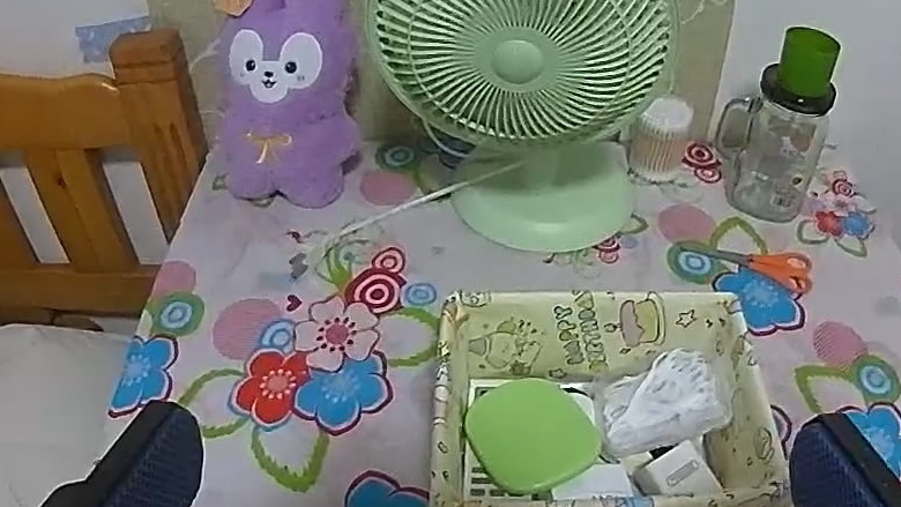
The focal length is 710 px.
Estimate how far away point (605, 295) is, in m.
0.452
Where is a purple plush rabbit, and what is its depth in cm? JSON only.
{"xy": [288, 91], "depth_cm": 60.3}
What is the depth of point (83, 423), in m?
0.518
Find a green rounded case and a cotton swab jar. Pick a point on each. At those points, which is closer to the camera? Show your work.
Green rounded case: at (530, 434), depth ~ 42.9 cm
Cotton swab jar: at (663, 143), depth ~ 67.7 cm
Compare the depths: 42.9 < 67.7
Closer to the camera: green rounded case
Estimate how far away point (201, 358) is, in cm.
51.8
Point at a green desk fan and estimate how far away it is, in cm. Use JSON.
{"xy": [525, 57], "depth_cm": 45.4}
